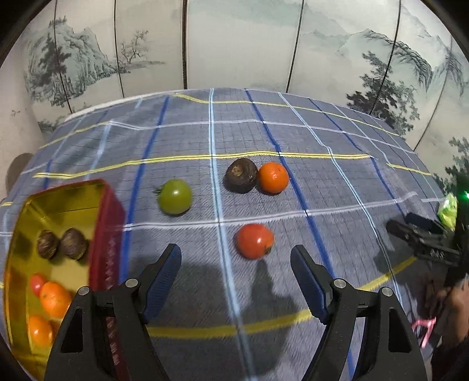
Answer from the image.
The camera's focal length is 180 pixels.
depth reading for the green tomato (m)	0.171
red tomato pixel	(255, 240)
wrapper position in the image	not in the image
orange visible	yes
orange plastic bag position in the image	no orange plastic bag visible
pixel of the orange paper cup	not in the image
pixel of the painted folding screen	(234, 44)
